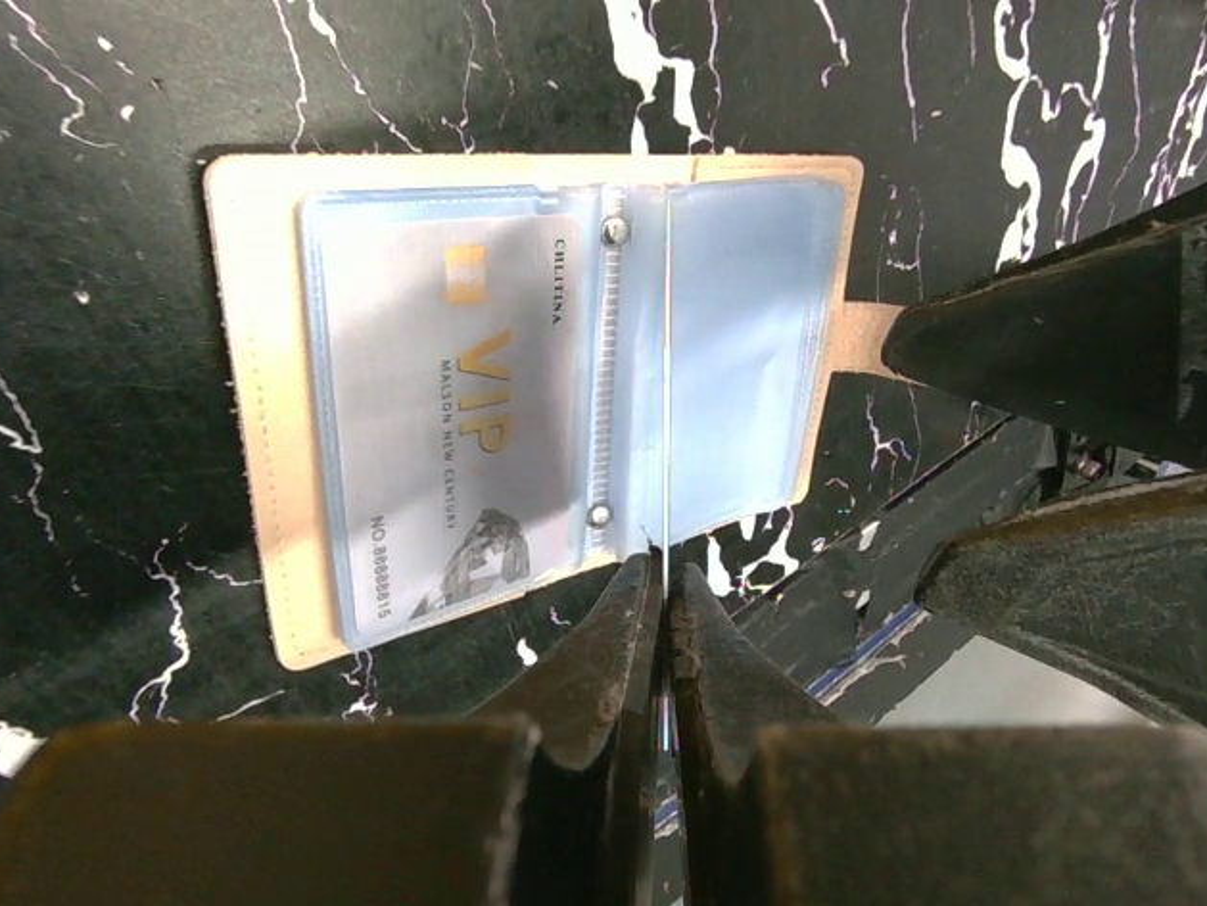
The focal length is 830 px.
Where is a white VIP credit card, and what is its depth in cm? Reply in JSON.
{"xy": [449, 327], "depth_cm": 16.3}
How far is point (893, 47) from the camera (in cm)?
21.9
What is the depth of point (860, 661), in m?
0.347
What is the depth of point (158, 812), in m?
0.031
